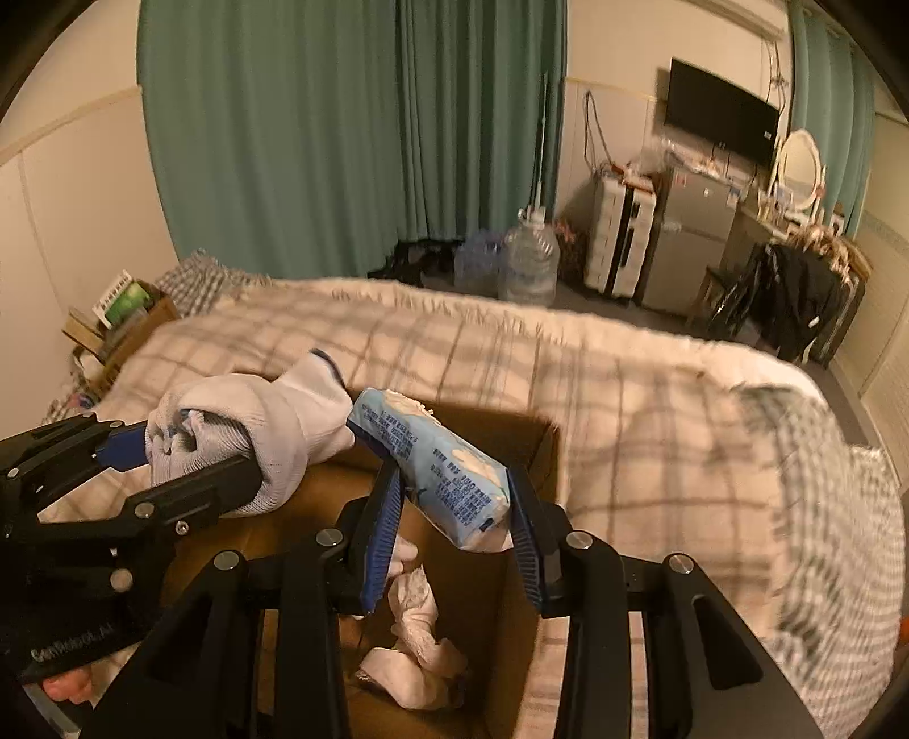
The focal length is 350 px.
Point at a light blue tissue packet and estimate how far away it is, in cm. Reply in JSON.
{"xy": [431, 466], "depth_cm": 10.7}
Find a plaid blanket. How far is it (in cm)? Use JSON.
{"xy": [625, 398], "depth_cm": 30.7}
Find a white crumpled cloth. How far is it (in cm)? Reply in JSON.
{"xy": [415, 642], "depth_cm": 16.0}
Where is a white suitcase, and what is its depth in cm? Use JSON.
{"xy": [618, 239], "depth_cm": 146.3}
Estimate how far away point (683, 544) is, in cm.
18.0
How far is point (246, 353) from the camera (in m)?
0.317
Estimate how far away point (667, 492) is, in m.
0.212
